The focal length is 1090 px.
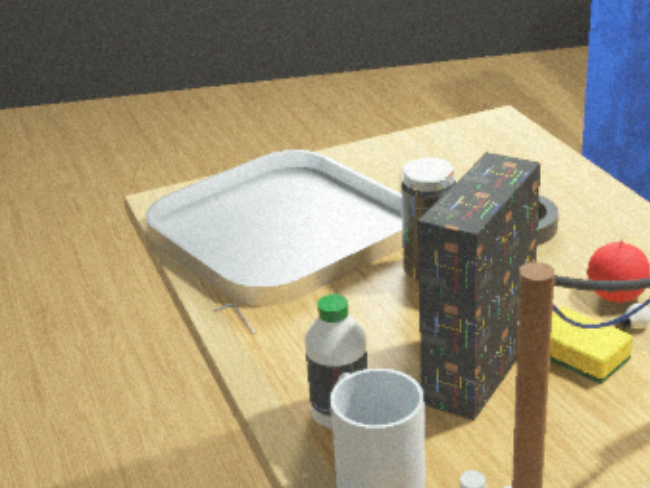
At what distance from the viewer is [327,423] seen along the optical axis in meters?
1.089

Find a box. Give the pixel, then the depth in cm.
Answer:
(475, 281), 99.9 cm

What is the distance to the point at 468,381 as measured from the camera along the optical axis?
1063 mm

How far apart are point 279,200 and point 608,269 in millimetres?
479

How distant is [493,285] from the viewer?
1042 mm

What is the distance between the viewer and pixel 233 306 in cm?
128.4

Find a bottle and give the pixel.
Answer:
[331, 352]

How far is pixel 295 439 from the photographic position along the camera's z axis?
1.080 meters

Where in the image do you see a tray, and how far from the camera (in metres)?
(277, 225), 1.437 metres

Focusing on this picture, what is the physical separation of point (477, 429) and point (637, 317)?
0.787 ft

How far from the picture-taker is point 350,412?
39.90 inches

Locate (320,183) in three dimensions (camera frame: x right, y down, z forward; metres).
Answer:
(-0.007, -0.085, 1.531)

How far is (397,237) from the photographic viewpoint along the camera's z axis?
136.2 centimetres

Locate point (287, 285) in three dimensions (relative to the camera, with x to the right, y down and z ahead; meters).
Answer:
(-0.044, 0.048, 1.275)

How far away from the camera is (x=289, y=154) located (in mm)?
1571
